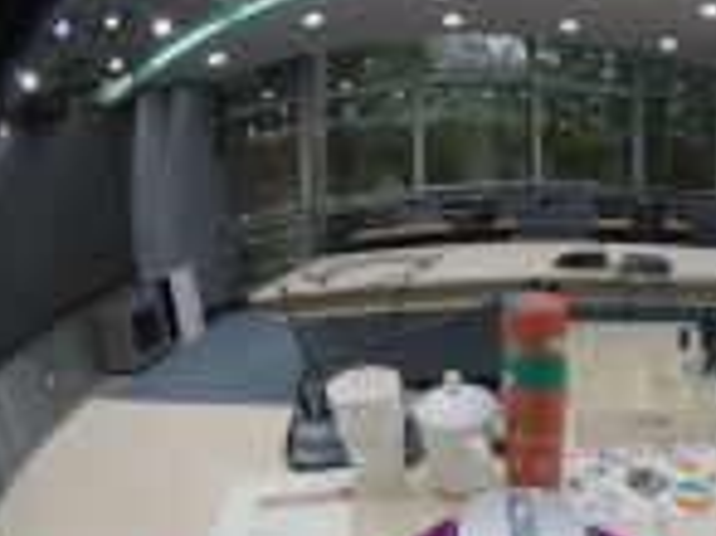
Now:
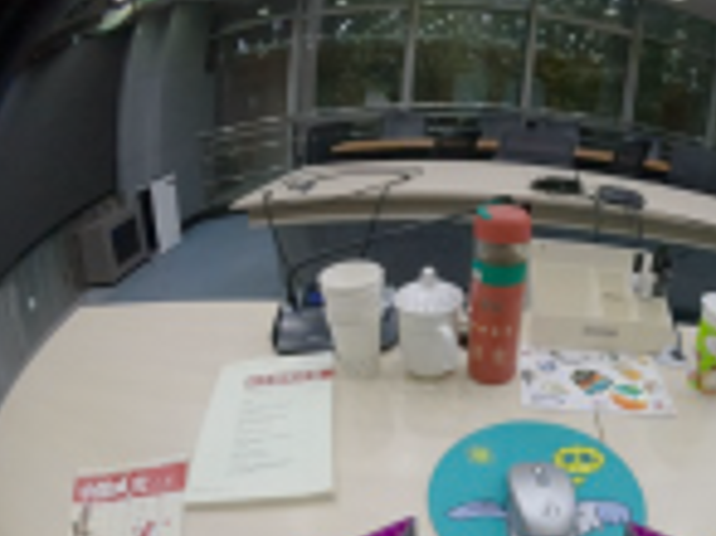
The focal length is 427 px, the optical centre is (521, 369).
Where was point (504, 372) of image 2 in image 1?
[549, 484]
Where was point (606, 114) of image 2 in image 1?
[617, 180]
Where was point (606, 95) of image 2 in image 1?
[615, 160]
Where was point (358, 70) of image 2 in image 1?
[369, 156]
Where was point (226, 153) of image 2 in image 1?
[245, 243]
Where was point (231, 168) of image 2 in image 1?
[250, 260]
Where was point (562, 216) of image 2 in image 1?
[590, 292]
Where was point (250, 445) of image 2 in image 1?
out of view
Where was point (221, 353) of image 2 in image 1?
[232, 466]
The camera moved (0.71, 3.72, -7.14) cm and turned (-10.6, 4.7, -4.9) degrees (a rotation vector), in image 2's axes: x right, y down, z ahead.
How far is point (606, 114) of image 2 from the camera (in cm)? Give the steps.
Match in image 1: (617, 180)
Lens distortion: too large to triangulate
Estimated depth ≈ 457.6 cm
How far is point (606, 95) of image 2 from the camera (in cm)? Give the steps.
Match in image 1: (615, 160)
Lens distortion: too large to triangulate
Estimated depth ≈ 442.3 cm
